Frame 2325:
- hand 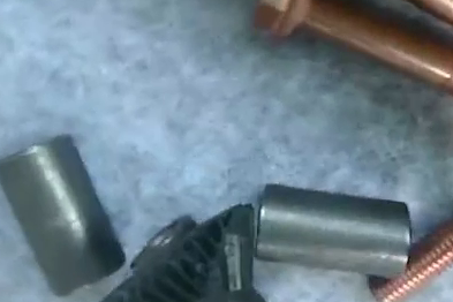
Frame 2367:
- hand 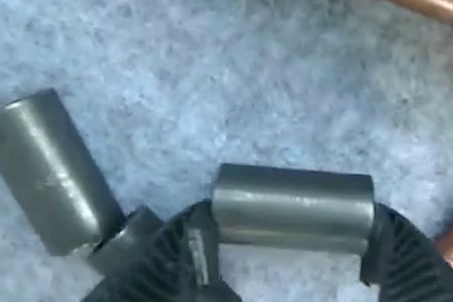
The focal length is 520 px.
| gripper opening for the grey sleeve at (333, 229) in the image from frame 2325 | 1.6 cm |
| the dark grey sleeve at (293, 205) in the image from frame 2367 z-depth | 10.4 cm |
